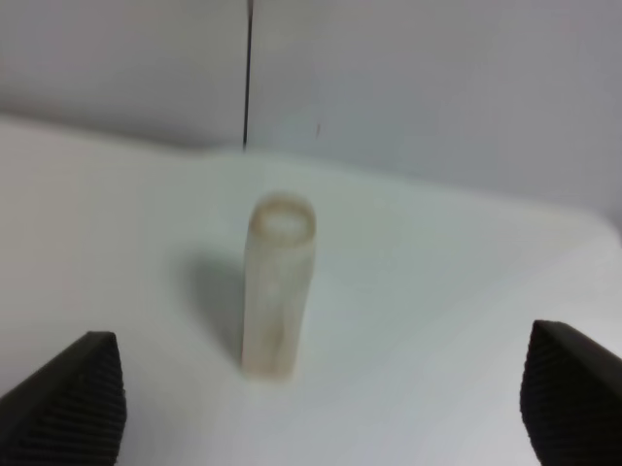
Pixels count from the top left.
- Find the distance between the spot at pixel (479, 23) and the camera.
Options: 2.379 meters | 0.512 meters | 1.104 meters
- 0.512 meters
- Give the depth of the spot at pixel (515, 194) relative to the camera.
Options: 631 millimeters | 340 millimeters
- 631 millimeters
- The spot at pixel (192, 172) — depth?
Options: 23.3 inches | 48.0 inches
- 23.3 inches
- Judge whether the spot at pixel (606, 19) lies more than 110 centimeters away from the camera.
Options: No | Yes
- No
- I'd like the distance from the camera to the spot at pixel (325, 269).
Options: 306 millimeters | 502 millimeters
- 502 millimeters
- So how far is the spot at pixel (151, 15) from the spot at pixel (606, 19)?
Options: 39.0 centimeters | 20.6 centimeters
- 39.0 centimeters
